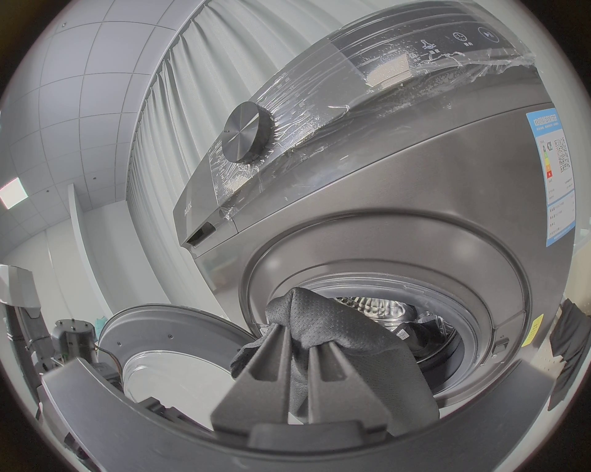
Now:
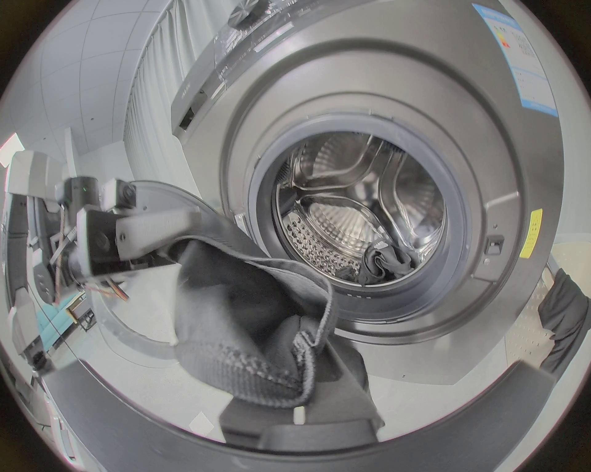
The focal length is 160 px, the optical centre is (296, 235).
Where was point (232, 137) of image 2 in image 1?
[251, 274]
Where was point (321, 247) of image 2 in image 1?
hidden
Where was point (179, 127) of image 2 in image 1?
[187, 243]
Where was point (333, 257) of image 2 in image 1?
hidden
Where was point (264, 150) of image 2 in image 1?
hidden
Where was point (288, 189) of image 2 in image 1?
hidden
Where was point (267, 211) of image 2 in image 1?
hidden
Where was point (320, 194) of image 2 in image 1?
hidden
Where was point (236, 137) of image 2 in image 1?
[256, 275]
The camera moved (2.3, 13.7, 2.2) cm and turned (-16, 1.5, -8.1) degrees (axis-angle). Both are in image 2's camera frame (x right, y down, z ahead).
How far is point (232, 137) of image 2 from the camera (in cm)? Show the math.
Match in image 1: (251, 274)
Lens distortion: too large to triangulate
Depth ≈ 21.7 cm
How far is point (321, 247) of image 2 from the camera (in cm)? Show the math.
Match in image 1: hidden, so can't triangulate
Depth ≈ 56.6 cm
